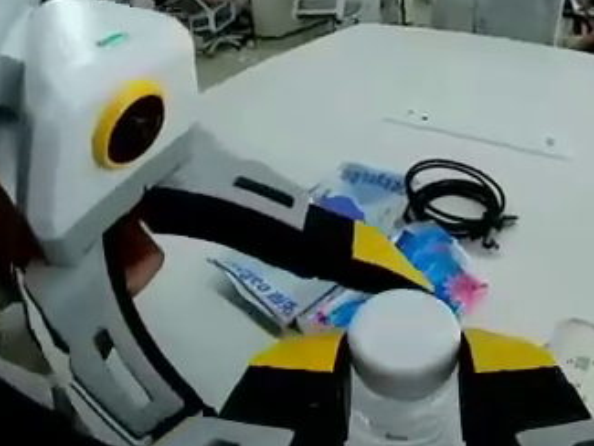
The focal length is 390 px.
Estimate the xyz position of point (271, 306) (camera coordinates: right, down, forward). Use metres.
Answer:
(-0.024, 0.072, 0.331)

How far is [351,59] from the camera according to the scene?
857 mm

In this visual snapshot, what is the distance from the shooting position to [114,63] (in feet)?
0.295

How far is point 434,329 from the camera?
10.1 centimetres

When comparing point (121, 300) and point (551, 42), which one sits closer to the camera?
point (121, 300)

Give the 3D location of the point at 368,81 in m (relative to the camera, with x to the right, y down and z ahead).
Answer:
(0.138, -0.285, 0.732)

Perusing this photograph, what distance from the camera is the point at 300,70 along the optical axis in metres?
0.842

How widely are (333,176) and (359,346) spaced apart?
37.5 centimetres

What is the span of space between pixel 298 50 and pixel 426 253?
855 millimetres

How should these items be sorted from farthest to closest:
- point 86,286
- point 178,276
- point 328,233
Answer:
point 178,276, point 328,233, point 86,286

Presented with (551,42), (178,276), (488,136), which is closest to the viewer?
(178,276)

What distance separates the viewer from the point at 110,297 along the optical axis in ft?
0.412

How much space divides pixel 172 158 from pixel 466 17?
4.025 ft

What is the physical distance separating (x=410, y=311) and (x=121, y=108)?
0.099 meters

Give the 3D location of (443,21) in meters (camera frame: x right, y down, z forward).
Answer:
(0.464, -0.671, 1.087)

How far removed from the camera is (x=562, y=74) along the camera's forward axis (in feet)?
2.132

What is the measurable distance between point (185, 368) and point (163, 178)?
0.230m

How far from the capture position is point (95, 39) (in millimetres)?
90

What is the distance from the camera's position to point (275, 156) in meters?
0.557

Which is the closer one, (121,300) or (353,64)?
(121,300)

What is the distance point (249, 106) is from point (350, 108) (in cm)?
20.2

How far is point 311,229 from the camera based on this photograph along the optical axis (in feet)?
0.502

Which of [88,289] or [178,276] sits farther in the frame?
[178,276]
